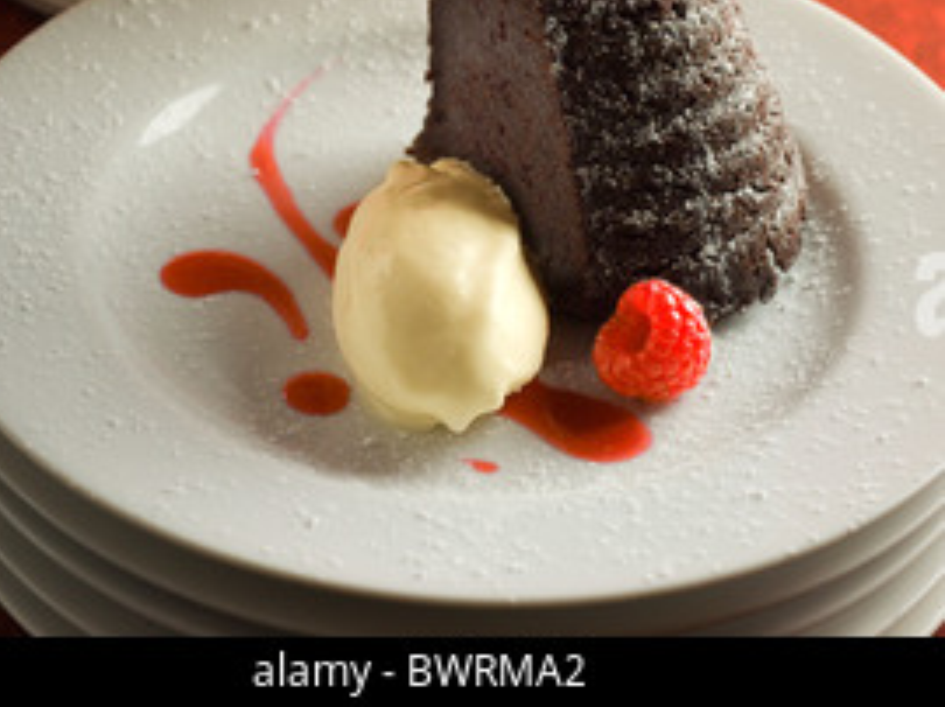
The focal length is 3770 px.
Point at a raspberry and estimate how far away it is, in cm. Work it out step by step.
Location: (652, 344)
Endpoints: (628, 397), (680, 292)
Size in the image = sqrt((680 - 628)^2 + (397 - 292)^2) = 117 px
Physical size ≈ 2.2 cm
Depth = focal length * physical size / size in the image = 3770 * 2.2 / 117 = 70.9 cm
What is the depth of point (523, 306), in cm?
73.0
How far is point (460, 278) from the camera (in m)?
0.725
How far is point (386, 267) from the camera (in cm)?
72.6
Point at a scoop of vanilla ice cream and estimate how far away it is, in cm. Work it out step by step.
Location: (435, 299)
Endpoints: (425, 166), (456, 432)
Size in the image = sqrt((456 - 425)^2 + (432 - 166)^2) = 268 px
Physical size ≈ 5.1 cm
Depth = focal length * physical size / size in the image = 3770 * 5.1 / 268 = 71.7 cm
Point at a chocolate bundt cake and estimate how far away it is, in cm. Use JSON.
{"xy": [617, 110], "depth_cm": 74.1}
